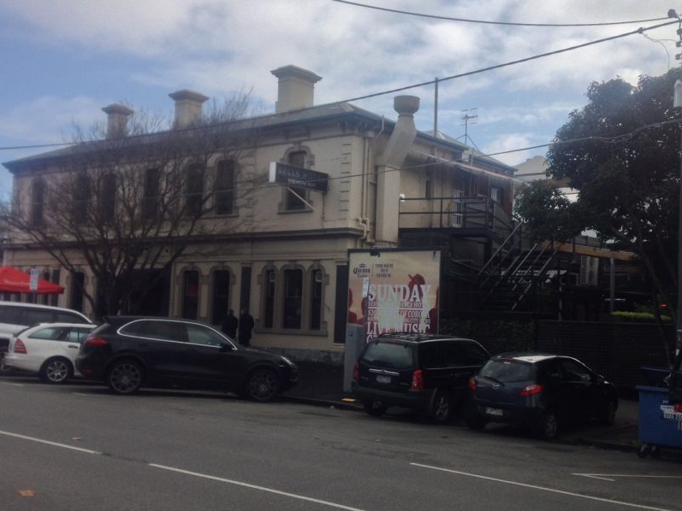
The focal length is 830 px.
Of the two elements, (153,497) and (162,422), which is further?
(162,422)

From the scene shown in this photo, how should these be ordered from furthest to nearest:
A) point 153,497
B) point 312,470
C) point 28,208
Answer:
point 28,208 > point 312,470 > point 153,497

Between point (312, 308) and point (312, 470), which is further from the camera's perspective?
point (312, 308)

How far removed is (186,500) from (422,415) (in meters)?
9.30

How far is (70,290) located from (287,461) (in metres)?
27.7

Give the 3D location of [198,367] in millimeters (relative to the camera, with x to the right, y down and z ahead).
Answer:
(-3075, 2436, 17983)

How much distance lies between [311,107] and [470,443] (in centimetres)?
1803

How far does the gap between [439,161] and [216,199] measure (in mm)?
7810

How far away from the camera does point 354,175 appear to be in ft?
86.8

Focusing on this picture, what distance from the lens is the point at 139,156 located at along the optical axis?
2737 centimetres

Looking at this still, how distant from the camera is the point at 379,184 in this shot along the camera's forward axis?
27251 millimetres

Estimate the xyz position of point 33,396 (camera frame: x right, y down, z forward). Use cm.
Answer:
(-586, 270, 1584)

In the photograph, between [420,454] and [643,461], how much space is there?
3.85 m

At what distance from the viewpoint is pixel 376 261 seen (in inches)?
857

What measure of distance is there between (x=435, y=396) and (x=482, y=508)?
8019 mm

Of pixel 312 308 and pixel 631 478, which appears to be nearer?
pixel 631 478

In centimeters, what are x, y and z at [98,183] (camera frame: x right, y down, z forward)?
(-813, -243, 2789)

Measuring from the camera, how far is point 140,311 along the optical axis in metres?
33.2

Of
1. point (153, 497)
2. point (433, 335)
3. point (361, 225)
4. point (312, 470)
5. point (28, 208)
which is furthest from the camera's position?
point (28, 208)

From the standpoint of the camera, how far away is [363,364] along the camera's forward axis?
16.8 m

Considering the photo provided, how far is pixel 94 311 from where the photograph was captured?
2985 cm

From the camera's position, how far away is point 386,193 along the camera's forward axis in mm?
27235

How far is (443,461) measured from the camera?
11.0 m
